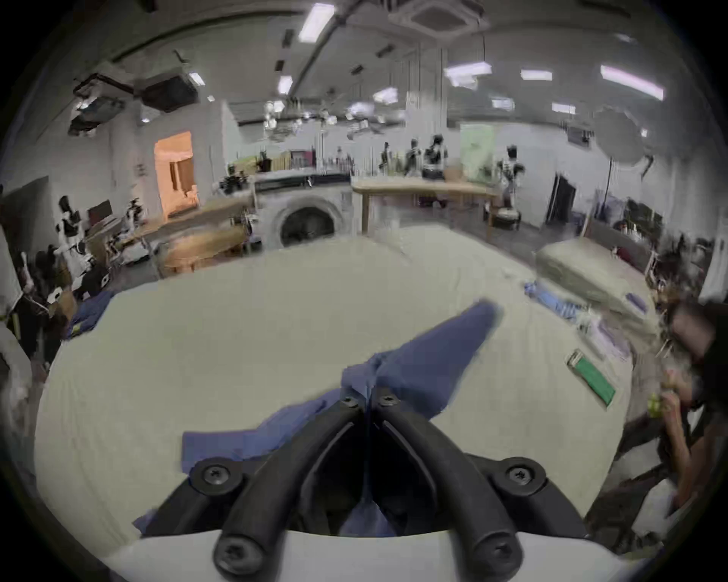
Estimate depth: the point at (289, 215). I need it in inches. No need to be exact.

46 inches

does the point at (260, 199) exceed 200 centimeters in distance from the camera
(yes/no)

No

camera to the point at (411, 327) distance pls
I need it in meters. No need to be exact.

0.45 meters

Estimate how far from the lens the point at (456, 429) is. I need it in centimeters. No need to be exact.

26 centimeters

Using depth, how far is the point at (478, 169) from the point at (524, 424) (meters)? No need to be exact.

4.98 meters

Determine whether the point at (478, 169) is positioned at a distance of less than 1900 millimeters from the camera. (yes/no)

No

